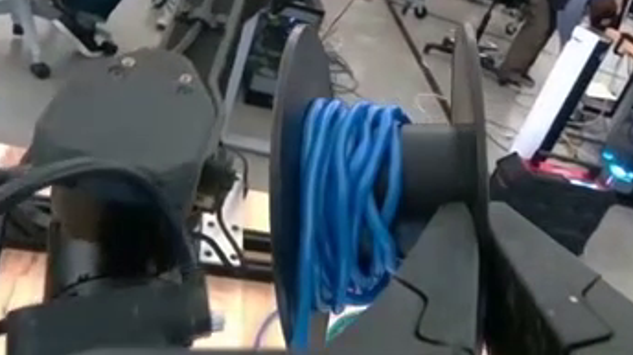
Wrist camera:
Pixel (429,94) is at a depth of 3.5 metres.
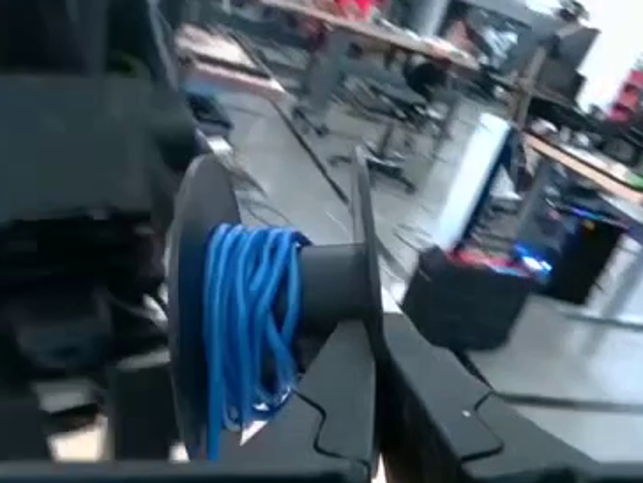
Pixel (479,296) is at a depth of 2.3 metres.
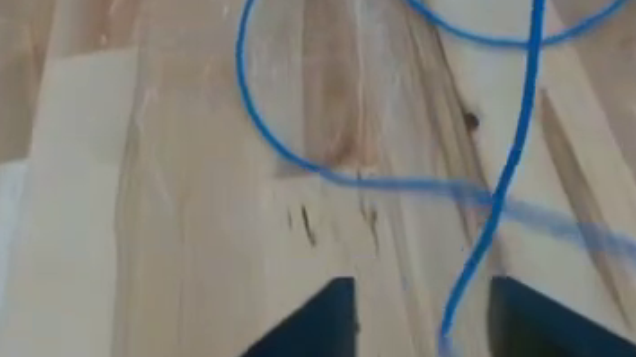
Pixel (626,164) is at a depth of 0.2 metres.
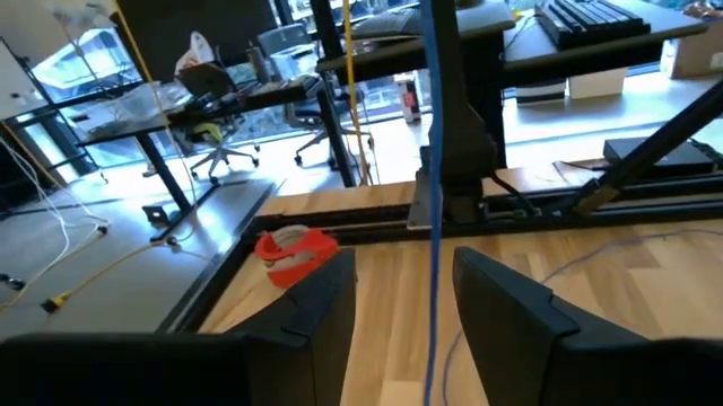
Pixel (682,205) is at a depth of 0.5 metres.
